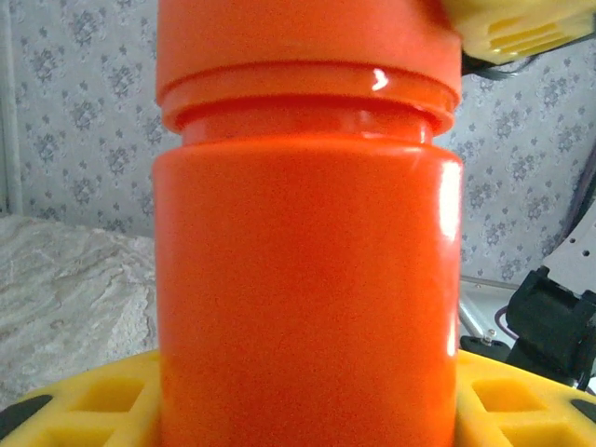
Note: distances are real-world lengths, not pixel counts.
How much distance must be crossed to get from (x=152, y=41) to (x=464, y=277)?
68.2cm

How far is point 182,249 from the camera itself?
0.163ft

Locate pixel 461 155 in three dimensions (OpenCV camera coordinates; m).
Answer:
(0.278, -0.119, 0.637)

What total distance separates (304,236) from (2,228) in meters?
0.643

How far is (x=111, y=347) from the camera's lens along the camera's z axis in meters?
0.359

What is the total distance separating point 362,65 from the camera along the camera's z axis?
0.148 ft

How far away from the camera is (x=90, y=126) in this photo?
59.6cm

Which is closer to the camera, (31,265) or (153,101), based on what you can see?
(31,265)

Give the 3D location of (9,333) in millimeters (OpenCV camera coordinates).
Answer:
(-282, 106, 348)

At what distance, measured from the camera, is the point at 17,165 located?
610 mm

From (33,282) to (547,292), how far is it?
1.850 ft

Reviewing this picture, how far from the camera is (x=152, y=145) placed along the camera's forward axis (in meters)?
0.609

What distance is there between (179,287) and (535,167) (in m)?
0.744

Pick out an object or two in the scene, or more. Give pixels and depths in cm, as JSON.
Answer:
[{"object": "orange bottle", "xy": [307, 280], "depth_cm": 4.6}]

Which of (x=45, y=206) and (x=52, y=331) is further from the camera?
(x=45, y=206)

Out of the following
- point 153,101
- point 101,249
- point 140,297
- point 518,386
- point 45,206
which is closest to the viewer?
point 518,386

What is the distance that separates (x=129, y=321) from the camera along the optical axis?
39.9cm

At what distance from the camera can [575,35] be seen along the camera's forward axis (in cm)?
6.2
